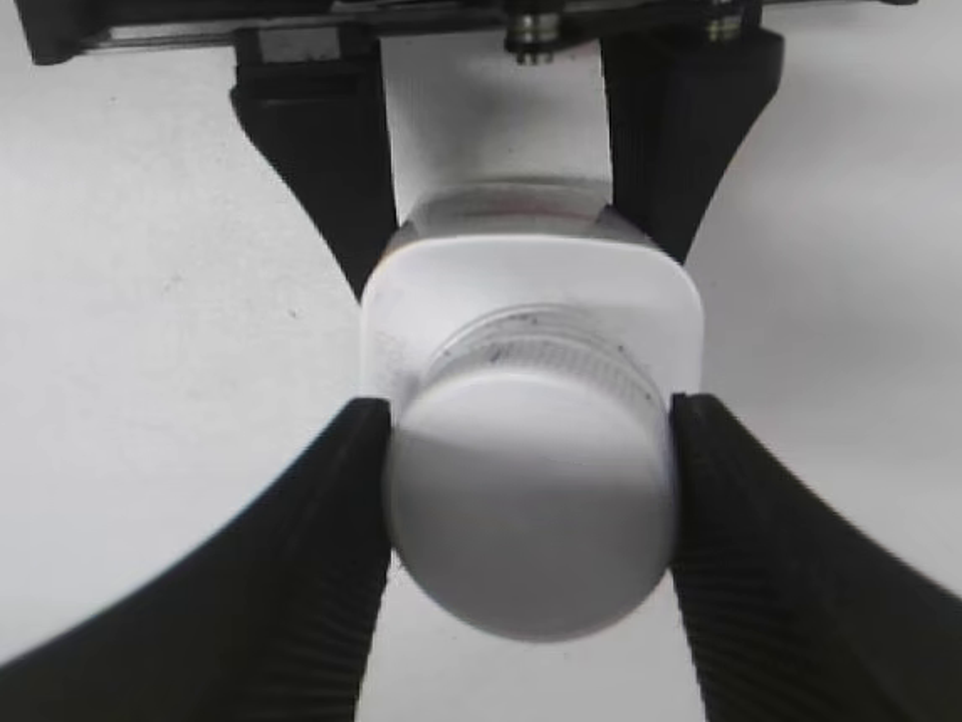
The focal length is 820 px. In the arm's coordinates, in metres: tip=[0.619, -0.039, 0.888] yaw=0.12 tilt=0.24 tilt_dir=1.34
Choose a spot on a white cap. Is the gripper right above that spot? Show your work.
White cap: at (529, 512)
Spot straight below the gripper: (533, 461)
Gap right in the image ≈ -0.003 m
Gap up in the image ≈ 0.005 m, ignoring height (the point only appears below the landing spot because of the viewpoint)
Image right, in the arm's axes = (cos(yaw), sin(yaw)) = (cos(0.12), sin(0.12)) = (0.993, 0.120)
Image up, in the arm's axes = (-sin(yaw), cos(yaw)) = (-0.120, 0.993)
Move = gap right × image right + gap up × image up = -0.003 × (0.993, 0.120) + 0.005 × (-0.120, 0.993) = (-0.004, 0.005) m
New position = tip + move = (0.619, -0.039) + (-0.004, 0.005) = (0.615, -0.034) m
Length of the move = √((-0.004)² + 0.005²) = 0.006 m
Lined up (within 0.02 m)? 0.006 < 0.02, so yes
